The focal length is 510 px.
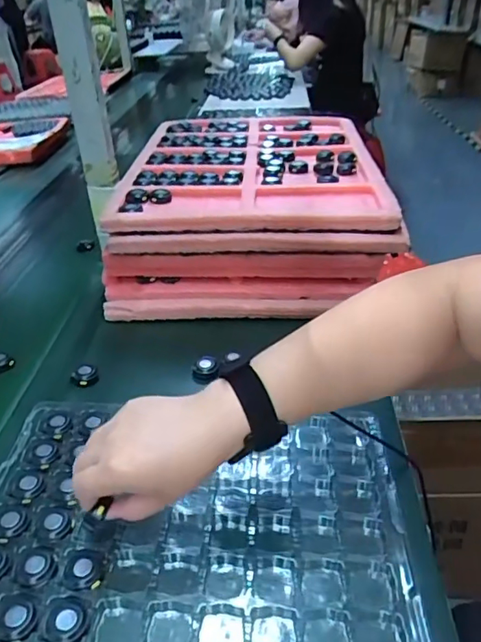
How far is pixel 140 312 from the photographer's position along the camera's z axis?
2.258ft

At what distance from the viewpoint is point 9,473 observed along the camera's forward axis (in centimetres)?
47.1

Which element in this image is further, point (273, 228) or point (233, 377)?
point (273, 228)

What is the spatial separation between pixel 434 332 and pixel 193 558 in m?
0.258

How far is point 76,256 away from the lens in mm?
910

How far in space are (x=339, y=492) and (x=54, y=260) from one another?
26.58 inches

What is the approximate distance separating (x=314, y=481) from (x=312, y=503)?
0.019m

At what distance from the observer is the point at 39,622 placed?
36.2 centimetres

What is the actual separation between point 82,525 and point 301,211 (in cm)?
47.2

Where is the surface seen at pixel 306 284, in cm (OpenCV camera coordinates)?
(8.8, -4.9, 68.4)

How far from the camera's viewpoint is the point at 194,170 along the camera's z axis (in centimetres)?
80.1

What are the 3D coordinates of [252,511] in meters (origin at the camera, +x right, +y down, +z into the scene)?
(0.010, 0.163, 0.440)

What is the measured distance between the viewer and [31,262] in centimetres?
94.2

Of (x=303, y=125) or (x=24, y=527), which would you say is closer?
(x=24, y=527)

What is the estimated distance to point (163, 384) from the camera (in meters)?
0.641

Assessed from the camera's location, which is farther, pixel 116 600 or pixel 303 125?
pixel 303 125

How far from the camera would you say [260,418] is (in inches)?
14.95

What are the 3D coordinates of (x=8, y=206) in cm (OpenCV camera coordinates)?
(-60.4, -29.8, 133.6)

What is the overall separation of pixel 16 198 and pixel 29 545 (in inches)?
46.41

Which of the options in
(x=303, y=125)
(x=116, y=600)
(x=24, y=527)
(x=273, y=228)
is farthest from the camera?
(x=303, y=125)

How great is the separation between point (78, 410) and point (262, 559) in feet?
0.813

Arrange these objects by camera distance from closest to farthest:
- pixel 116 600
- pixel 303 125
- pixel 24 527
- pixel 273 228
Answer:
pixel 116 600 < pixel 24 527 < pixel 273 228 < pixel 303 125

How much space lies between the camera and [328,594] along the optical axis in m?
0.386
